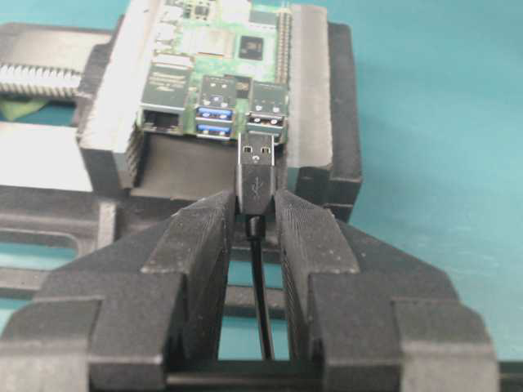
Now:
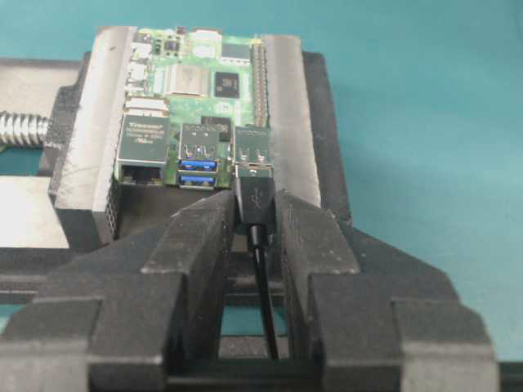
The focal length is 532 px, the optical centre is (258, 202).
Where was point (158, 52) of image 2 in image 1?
[188, 16]
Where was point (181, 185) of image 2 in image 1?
[199, 134]
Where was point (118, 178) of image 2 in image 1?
[139, 124]
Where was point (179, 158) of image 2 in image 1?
[197, 106]
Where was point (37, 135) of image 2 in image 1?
[71, 87]
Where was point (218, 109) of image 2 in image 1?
[241, 69]
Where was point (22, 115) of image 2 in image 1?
[58, 69]
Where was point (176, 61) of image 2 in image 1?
[204, 24]
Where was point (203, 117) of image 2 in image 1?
[225, 75]
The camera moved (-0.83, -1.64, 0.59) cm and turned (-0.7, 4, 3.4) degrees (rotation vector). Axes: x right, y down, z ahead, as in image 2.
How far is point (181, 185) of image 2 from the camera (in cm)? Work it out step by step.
Same point in image 1: (199, 134)
Lens distortion: small
Without the rotation = (199, 134) rotated by (0.7, -4, -3.4) degrees = (157, 131)
Parallax in y = 131 - 185 = -54 px
Pixels from centre = 131 - 202 = -71 px
Depth = (focal length · move down - pixels from centre · move ahead) / parallax = (532 · (-1.64) - (-71) · 0.59) / (-54) = (-872.48 - (-41.89)) / (-54) = -830.59 / (-54) = 15.4 cm
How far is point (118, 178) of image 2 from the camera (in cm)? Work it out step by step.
Same point in image 1: (139, 124)
Lens distortion: small
Without the rotation = (139, 124) rotated by (0.7, -4, -3.4) degrees = (94, 124)
Parallax in y = 124 - 178 = -54 px
Pixels from centre = 124 - 202 = -78 px
Depth = (focal length · move down - pixels from centre · move ahead) / parallax = (532 · (-1.64) - (-78) · 0.59) / (-54) = (-872.48 - (-46.02)) / (-54) = -826.46 / (-54) = 15.3 cm
